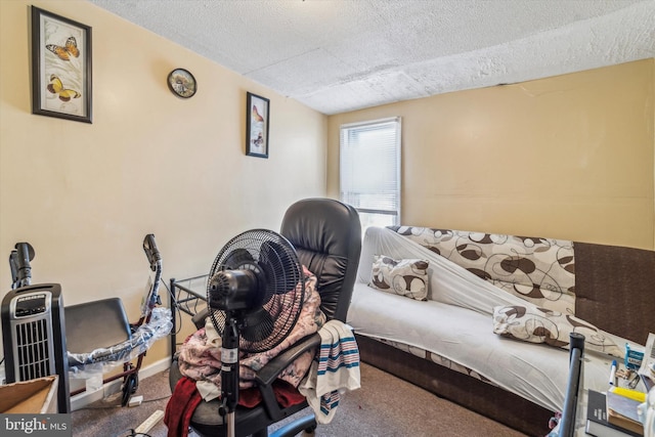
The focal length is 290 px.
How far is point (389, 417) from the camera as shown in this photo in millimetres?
1692

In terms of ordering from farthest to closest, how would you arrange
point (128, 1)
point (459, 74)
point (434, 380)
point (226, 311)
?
point (459, 74) → point (434, 380) → point (128, 1) → point (226, 311)

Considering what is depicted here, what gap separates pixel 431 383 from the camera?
1.90 m

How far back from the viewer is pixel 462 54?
2014mm

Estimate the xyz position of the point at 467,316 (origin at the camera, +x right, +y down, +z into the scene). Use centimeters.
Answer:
(99, 69, 203)

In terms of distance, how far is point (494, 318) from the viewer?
72.5 inches

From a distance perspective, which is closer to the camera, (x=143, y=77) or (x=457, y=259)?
(x=143, y=77)

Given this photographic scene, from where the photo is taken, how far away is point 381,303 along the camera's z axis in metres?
2.22

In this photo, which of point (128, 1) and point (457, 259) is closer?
point (128, 1)

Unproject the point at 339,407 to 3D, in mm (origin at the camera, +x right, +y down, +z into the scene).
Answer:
(72, 1154, 1757)

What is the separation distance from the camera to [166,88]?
6.44ft

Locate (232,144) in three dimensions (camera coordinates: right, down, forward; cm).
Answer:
(-78, -61, 238)

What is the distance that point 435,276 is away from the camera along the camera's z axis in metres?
2.39

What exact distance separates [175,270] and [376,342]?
1.56 meters

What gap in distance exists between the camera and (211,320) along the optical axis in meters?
1.09

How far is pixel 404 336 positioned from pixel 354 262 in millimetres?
919

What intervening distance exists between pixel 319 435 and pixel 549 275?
1825 mm

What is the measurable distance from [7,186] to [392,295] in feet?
8.07

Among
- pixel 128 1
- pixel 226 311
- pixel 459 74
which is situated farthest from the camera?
pixel 459 74

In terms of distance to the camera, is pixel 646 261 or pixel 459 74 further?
pixel 459 74

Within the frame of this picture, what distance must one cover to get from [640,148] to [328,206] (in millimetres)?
2161

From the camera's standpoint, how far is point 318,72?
234 cm

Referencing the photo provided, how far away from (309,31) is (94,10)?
1.21 metres
